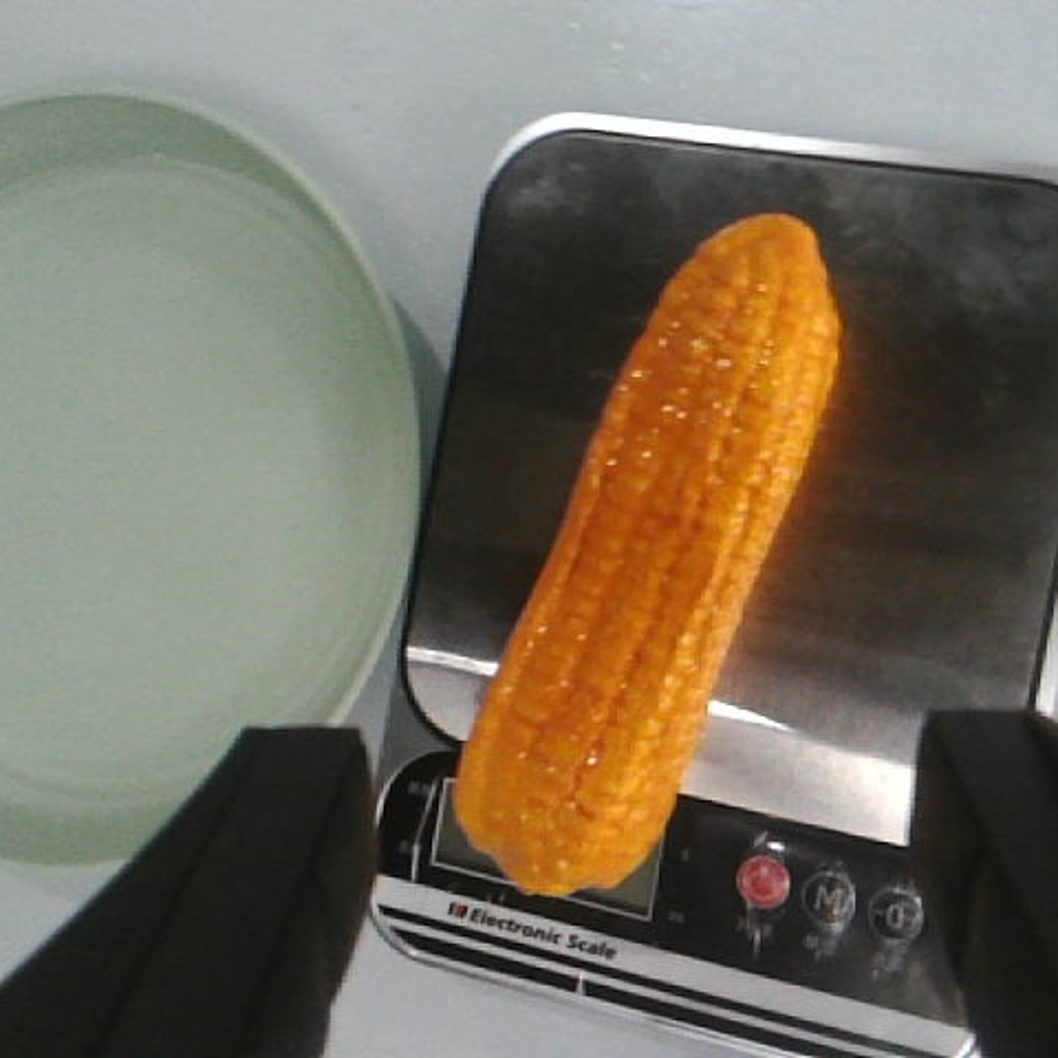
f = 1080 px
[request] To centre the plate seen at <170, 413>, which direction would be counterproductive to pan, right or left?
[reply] right
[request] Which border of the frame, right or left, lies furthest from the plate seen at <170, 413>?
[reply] right
